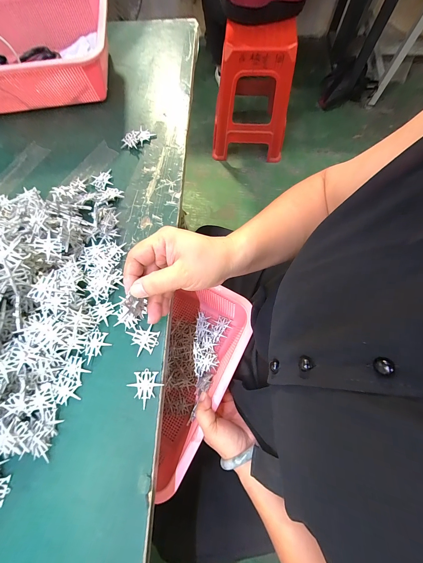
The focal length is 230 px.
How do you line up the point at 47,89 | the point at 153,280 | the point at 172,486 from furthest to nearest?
the point at 47,89 → the point at 172,486 → the point at 153,280

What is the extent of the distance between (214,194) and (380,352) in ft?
3.88

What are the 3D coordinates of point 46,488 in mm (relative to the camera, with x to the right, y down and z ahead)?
(-176, 223, 242)

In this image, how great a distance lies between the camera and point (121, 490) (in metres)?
0.24

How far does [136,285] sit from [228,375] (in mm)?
196

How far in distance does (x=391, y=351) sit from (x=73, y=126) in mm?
552

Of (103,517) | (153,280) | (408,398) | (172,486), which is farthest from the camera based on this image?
(172,486)

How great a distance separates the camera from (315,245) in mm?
217

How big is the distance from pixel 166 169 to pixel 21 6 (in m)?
0.41

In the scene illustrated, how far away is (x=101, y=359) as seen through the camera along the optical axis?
27.9 centimetres

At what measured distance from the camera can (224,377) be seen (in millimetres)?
325

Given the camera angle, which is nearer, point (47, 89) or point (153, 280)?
point (153, 280)

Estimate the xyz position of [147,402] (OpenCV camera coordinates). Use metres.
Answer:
(-0.074, 0.140, 0.261)

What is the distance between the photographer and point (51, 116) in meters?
0.41

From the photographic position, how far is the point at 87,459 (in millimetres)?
251

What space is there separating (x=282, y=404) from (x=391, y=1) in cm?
217.0

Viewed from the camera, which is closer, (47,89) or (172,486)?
(172,486)

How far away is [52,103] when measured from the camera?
0.40m

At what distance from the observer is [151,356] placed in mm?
279

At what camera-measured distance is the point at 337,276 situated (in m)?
0.18

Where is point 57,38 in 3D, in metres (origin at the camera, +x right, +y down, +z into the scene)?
(-0.304, -0.481, 0.446)

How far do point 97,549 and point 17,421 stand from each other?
152 millimetres

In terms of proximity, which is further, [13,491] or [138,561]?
[13,491]
